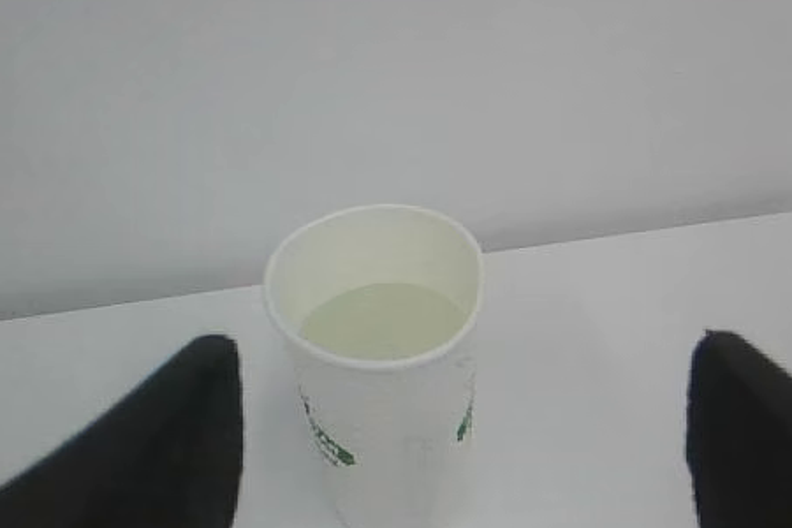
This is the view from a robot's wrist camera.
What's the left-right separation from the fingertips to the paper cup? (in cm)
2.6 to the left
Find the distance between the paper cup and the camera. (in cm)
27.9
